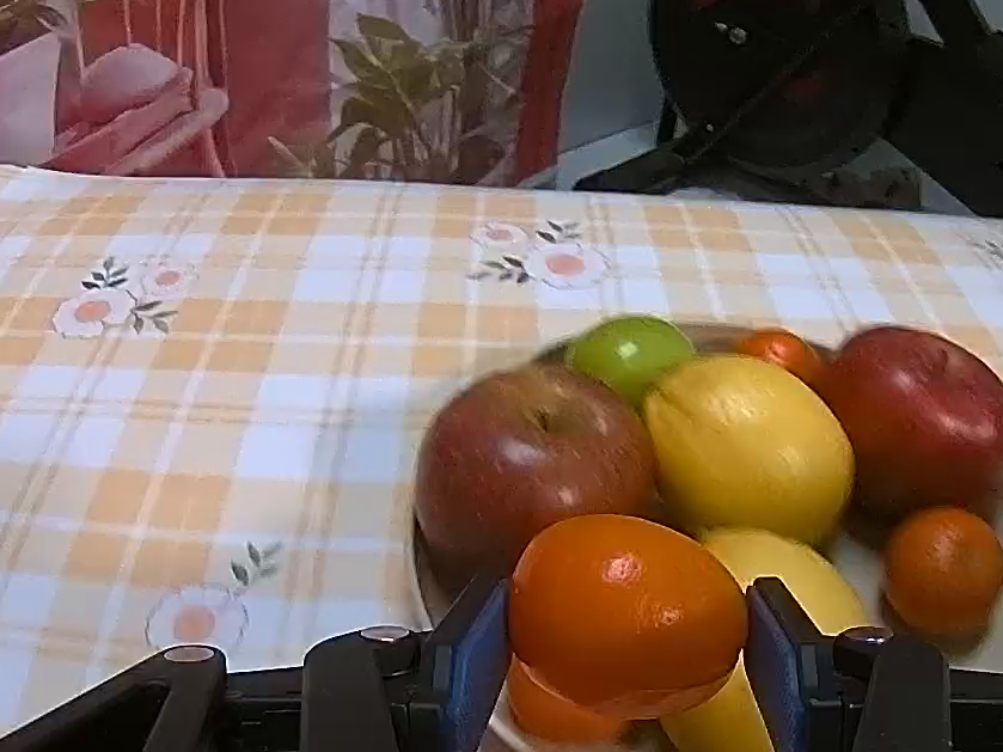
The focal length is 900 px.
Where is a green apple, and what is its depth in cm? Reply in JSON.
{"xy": [630, 354], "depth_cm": 27.3}
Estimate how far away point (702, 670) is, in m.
0.137
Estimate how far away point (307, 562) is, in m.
0.255
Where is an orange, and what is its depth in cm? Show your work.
Pixel: (624, 612)
Edge pixels: (516, 566), (731, 668)
Apparent size = √((731 − 516)² + (668 − 566)²) = 238 px
Actual size ≈ 3.9 cm
Distance = focal length × actual size ÷ apparent size = 900 × 3.9 ÷ 238 = 14.7 cm
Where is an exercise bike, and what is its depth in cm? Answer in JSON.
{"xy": [790, 56], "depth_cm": 128.8}
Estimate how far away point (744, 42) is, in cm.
133.5
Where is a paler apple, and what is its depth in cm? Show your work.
Pixel: (531, 445)
Edge pixels: (415, 510), (635, 414)
Apparent size = √((635 − 415)² + (510 − 414)²) = 240 px
Actual size ≈ 6.3 cm
Distance = focal length × actual size ÷ apparent size = 900 × 6.3 ÷ 240 = 23.6 cm
